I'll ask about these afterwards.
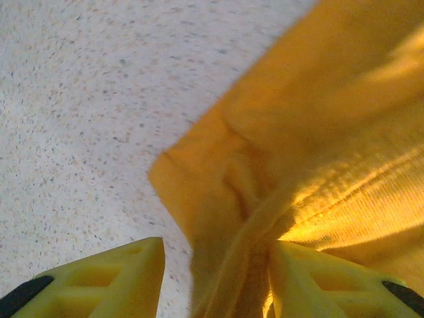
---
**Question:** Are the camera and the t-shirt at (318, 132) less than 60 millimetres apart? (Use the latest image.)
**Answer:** nope

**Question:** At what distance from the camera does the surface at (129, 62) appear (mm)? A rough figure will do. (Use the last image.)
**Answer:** 188 millimetres

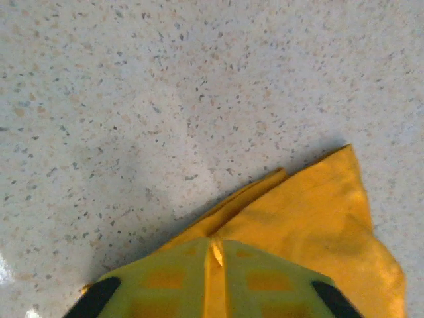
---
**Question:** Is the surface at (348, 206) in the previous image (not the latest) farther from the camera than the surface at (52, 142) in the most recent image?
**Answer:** nope

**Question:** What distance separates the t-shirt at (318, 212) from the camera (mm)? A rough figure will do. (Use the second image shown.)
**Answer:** 163 millimetres

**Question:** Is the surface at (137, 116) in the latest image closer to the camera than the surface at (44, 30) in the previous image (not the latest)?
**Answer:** yep

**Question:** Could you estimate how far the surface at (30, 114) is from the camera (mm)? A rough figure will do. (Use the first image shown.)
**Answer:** 232 millimetres

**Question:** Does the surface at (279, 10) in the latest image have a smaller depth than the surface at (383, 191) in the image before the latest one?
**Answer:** nope

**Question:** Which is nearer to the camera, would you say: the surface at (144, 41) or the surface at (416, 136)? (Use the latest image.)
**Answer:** the surface at (144, 41)

